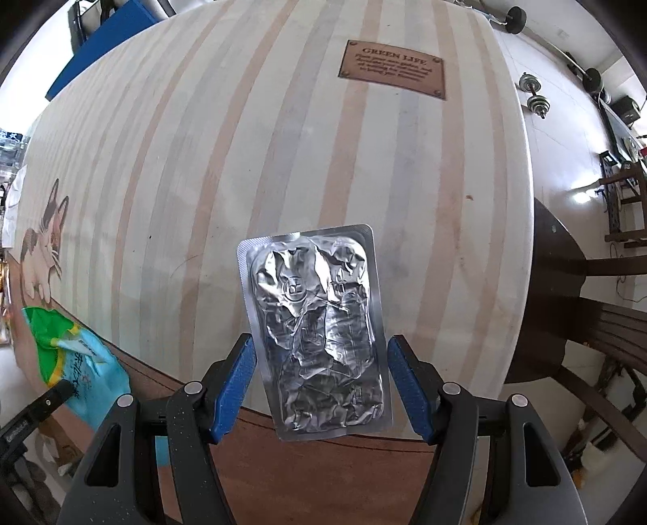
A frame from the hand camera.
Query: From the camera, how far is the brown printed plaque located at (x=392, y=75)?
Result: 15.1 centimetres
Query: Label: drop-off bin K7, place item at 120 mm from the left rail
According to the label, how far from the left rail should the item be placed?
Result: 120 mm
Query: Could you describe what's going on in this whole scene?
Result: A black gripper with blue pads reaches over a table with a striped covering, where a silver foil package lies between its fingers. A brown printed plaque sits farther back, and a green and light blue bag is near the left edge. Dark wooden furniture and some dumbbells are visible around a pale floor on the right.
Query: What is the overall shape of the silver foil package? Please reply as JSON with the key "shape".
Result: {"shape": "rounded rectangle"}
Query: In this photo, does the crumpled silver foil blister pack located at (x=318, y=327) lie less than 6 centimetres from the point the shot was taken from?
Result: no
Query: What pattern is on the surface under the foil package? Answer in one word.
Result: Stripes
Query: Can you tell how far the spot at (x=442, y=120) is from the camera?
Result: 14.8 centimetres
Query: Depth estimate for the spot at (x=186, y=404), please.
Result: 6.3 centimetres
